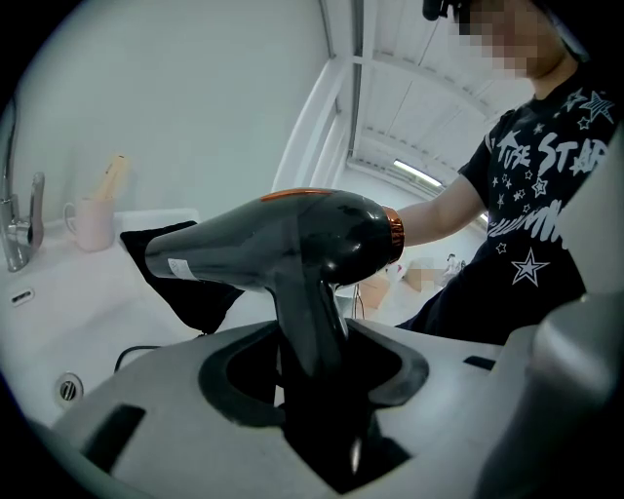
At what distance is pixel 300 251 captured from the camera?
88mm

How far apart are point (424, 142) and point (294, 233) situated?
3305mm

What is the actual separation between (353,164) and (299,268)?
4230 millimetres

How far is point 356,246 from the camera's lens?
0.09m

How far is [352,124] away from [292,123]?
1.88 m

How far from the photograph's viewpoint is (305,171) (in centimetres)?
125.2

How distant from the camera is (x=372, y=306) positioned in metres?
1.90

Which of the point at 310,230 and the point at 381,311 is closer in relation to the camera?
the point at 310,230

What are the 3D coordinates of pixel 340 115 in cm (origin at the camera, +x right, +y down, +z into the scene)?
(43.3, -200.9, 174.3)

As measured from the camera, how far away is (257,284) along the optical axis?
10.0 cm

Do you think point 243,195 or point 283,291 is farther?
point 243,195

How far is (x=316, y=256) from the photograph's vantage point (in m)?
0.09

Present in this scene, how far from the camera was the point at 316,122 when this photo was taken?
99.0 cm

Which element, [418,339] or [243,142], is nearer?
[418,339]

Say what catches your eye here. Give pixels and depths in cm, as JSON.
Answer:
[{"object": "handle", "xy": [310, 321], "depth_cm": 7.9}]

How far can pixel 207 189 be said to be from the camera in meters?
0.59

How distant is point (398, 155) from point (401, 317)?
3.11 m

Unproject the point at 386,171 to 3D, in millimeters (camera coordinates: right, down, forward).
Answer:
(2001, -2093, 3438)
